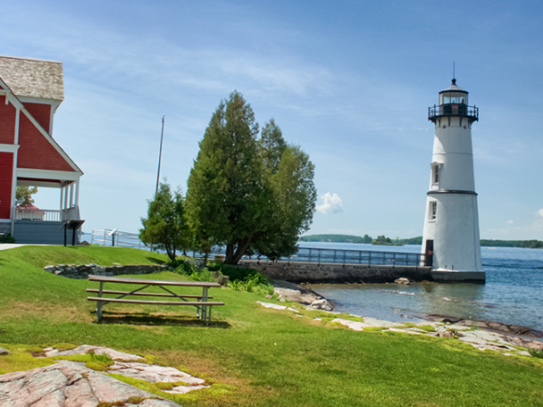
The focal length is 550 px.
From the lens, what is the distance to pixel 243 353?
1030cm

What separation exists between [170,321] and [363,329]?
16.7 feet

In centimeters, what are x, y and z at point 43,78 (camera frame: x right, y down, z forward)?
(-1289, -714, 3138)

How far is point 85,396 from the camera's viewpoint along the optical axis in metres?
5.58

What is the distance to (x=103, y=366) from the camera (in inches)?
311

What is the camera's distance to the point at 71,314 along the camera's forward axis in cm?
1296

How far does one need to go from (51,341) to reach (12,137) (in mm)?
19735

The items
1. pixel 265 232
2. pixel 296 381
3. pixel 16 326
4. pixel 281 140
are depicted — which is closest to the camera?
pixel 296 381

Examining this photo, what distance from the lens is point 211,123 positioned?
106ft

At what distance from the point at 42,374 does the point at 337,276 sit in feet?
135

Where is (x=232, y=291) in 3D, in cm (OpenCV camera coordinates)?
(-145, 334, 2110)

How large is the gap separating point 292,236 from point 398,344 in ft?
84.4

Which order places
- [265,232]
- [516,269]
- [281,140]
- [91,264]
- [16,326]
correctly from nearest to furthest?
[16,326] → [91,264] → [265,232] → [281,140] → [516,269]

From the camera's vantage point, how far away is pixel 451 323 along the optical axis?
2210 centimetres

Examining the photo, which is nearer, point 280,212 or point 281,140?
point 280,212

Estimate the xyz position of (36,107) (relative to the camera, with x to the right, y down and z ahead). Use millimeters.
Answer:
(-12805, -5271, 30323)

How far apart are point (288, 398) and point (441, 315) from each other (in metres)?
20.2

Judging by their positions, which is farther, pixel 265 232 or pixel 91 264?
pixel 265 232

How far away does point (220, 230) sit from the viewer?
1214 inches

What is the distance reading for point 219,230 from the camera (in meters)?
30.8

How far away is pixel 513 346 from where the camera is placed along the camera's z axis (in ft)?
50.1

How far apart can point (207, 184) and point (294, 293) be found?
800 centimetres

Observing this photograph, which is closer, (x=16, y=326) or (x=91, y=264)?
(x=16, y=326)
